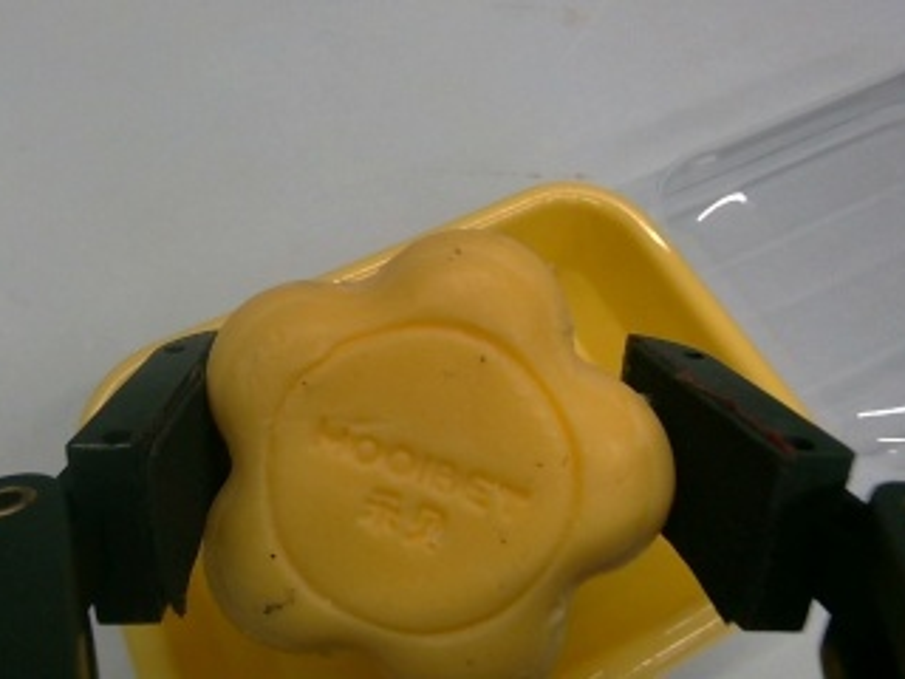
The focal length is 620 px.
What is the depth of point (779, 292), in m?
0.17
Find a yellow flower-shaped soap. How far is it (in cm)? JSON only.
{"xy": [451, 479], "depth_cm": 6.9}
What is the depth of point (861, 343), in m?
0.16
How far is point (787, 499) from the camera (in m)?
0.07
